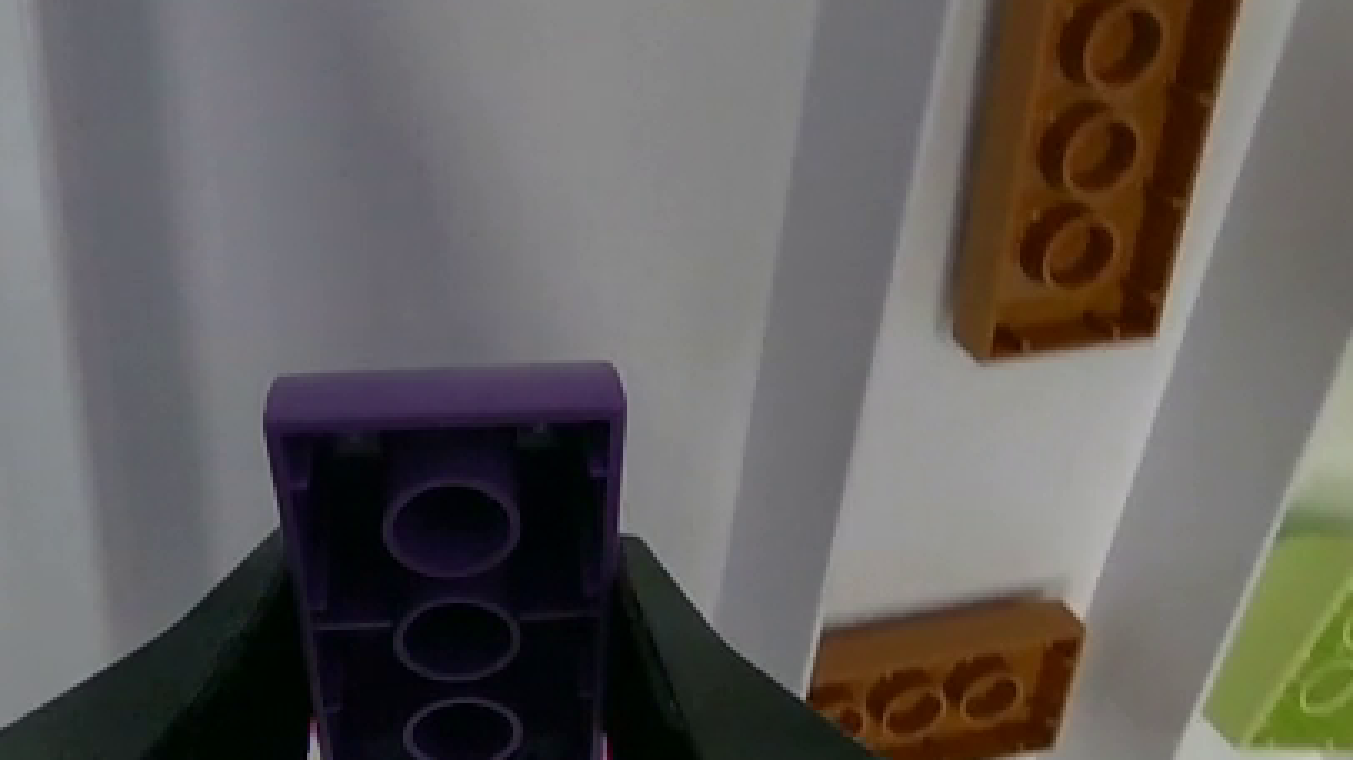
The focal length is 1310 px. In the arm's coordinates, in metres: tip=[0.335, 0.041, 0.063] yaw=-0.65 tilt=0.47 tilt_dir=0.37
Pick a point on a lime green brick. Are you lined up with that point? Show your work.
Lime green brick: pixel (1344, 615)
Going straight down, the gripper lands at: (463, 553)
Gap right in the picture ≈ 0.175 m
Gap up in the picture ≈ -0.065 m
Picture right, in the arm's axes = (cos(yaw), sin(yaw)) = (cos(-0.65), sin(-0.65)) = (0.796, -0.605)
Picture up, in the arm's axes = (-sin(yaw), cos(yaw)) = (0.605, 0.796)
Move = gap right × picture right + gap up × picture up = 0.175 × (0.796, -0.605) + (-0.065) × (0.605, 0.796) = (0.100, -0.158) m
Goal = tip + move = (0.335, 0.041) + (0.100, -0.158) = (0.435, -0.117) m
Distance to move = √(0.100² + (-0.158)²) = 0.187 m
Lined up (within 0.02 m)? 0.187 ≥ 0.02, so no
